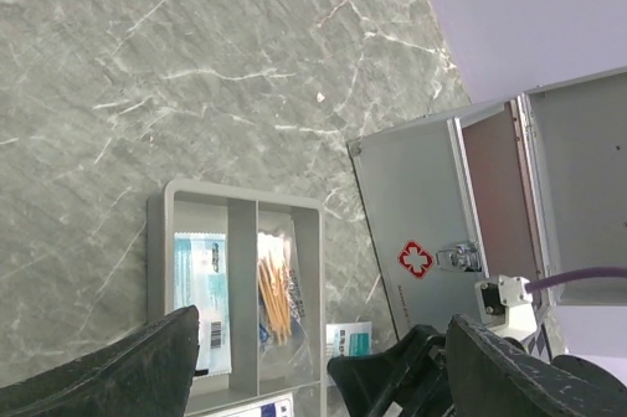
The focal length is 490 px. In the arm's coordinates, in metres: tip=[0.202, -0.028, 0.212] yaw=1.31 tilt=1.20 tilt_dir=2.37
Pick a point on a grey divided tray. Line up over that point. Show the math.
Grey divided tray: at (189, 205)
Spot straight below the gripper: (55, 305)
Offset right in the image ~ 0.083 m
Offset up in the image ~ 0.070 m
Image right, in the arm's axes = (cos(yaw), sin(yaw)) = (cos(1.31), sin(1.31)) = (0.258, 0.966)
Image up, in the arm's axes = (-sin(yaw), cos(yaw)) = (-0.966, 0.258)
Move = offset right * image right + offset up * image up = 0.083 * (0.258, 0.966) + 0.070 * (-0.966, 0.258) = (-0.046, 0.098) m
Goal = tip + move = (0.202, -0.028) + (-0.046, 0.098) = (0.156, 0.070) m
Distance to move = sqrt((-0.046)**2 + 0.098**2) = 0.108 m
Lined up before moving (within 0.02 m)? 0.108 >= 0.02, so no
